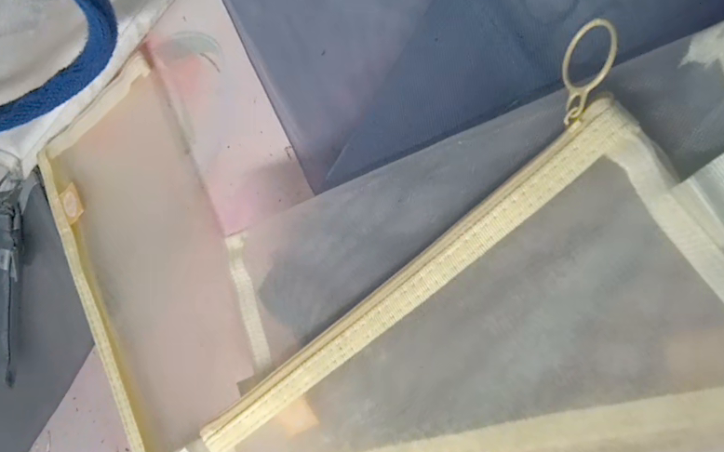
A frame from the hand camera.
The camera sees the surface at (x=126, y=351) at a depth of 15.7 in.
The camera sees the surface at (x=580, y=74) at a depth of 9.9 in.
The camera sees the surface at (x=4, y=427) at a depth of 19.1 in.
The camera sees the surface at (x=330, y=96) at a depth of 12.1 in.
